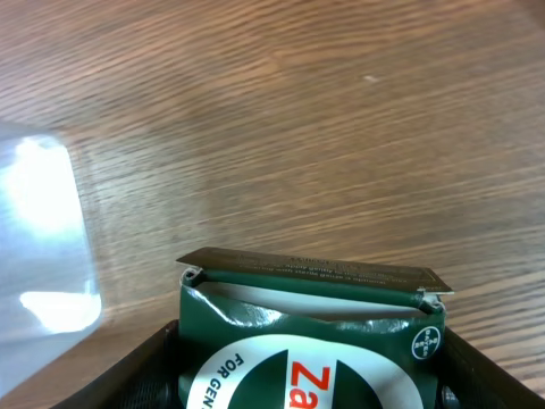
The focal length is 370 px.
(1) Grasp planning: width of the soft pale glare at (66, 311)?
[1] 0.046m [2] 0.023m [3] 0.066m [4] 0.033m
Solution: [2]
